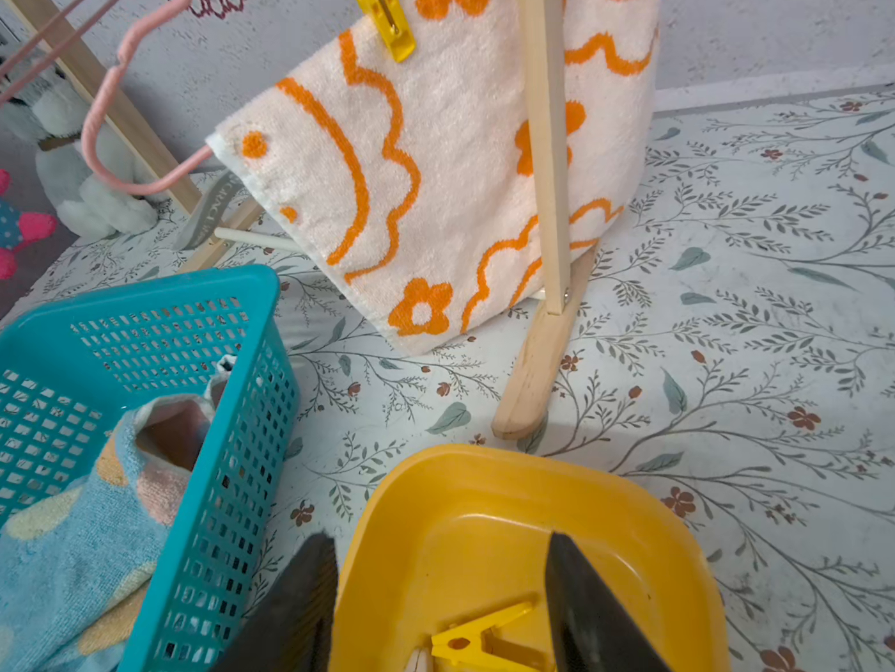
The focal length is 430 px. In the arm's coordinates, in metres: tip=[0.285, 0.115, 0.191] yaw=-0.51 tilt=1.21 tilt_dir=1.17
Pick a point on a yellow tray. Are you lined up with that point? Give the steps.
Yellow tray: at (445, 557)
Spot straight below the gripper: (536, 657)
Gap right in the image ~ -0.048 m
Gap up in the image ~ 0.047 m
Image right, in the arm's axes = (cos(yaw), sin(yaw)) = (cos(-0.51), sin(-0.51)) = (0.873, -0.488)
Image up, in the arm's axes = (-sin(yaw), cos(yaw)) = (0.488, 0.873)
Move = gap right * image right + gap up * image up = -0.048 * (0.873, -0.488) + 0.047 * (0.488, 0.873) = (-0.019, 0.064) m
Goal = tip + move = (0.285, 0.115) + (-0.019, 0.064) = (0.266, 0.179) m
Distance to move = sqrt((-0.019)**2 + 0.064**2) = 0.067 m
Lined up (within 0.02 m)? 0.067 >= 0.02, so no
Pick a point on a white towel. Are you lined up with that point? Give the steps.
White towel: at (381, 157)
Spot straight below the gripper: (536, 657)
Gap right in the image ~ -0.033 m
Gap up in the image ~ 0.181 m
Image right, in the arm's axes = (cos(yaw), sin(yaw)) = (cos(-0.51), sin(-0.51)) = (0.873, -0.488)
Image up, in the arm's axes = (-sin(yaw), cos(yaw)) = (0.488, 0.873)
Move = gap right * image right + gap up * image up = -0.033 * (0.873, -0.488) + 0.181 * (0.488, 0.873) = (0.060, 0.174) m
Goal = tip + move = (0.285, 0.115) + (0.060, 0.174) = (0.345, 0.289) m
Distance to move = sqrt(0.060**2 + 0.174**2) = 0.184 m
Lined up (within 0.02 m)? 0.184 >= 0.02, so no
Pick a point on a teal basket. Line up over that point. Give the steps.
Teal basket: at (108, 349)
Spot straight below the gripper: (536, 657)
Gap right in the image ~ -0.333 m
Gap up in the image ~ 0.201 m
Image right, in the arm's axes = (cos(yaw), sin(yaw)) = (cos(-0.51), sin(-0.51)) = (0.873, -0.488)
Image up, in the arm's axes = (-sin(yaw), cos(yaw)) = (0.488, 0.873)
Move = gap right * image right + gap up * image up = -0.333 * (0.873, -0.488) + 0.201 * (0.488, 0.873) = (-0.193, 0.338) m
Goal = tip + move = (0.285, 0.115) + (-0.193, 0.338) = (0.092, 0.453) m
Distance to move = sqrt((-0.193)**2 + 0.338**2) = 0.389 m
Lined up before the move (within 0.02 m)? 0.389 >= 0.02, so no
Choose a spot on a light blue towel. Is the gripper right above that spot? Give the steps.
Light blue towel: at (41, 623)
Spot straight below the gripper: (536, 657)
Gap right in the image ~ -0.239 m
Gap up in the image ~ 0.010 m
Image right, in the arm's axes = (cos(yaw), sin(yaw)) = (cos(-0.51), sin(-0.51)) = (0.873, -0.488)
Image up, in the arm's axes = (-sin(yaw), cos(yaw)) = (0.488, 0.873)
Move = gap right * image right + gap up * image up = -0.239 * (0.873, -0.488) + 0.010 * (0.488, 0.873) = (-0.204, 0.125) m
Goal = tip + move = (0.285, 0.115) + (-0.204, 0.125) = (0.081, 0.240) m
Distance to move = sqrt((-0.204)**2 + 0.125**2) = 0.239 m
Lined up (within 0.02 m)? 0.239 >= 0.02, so no
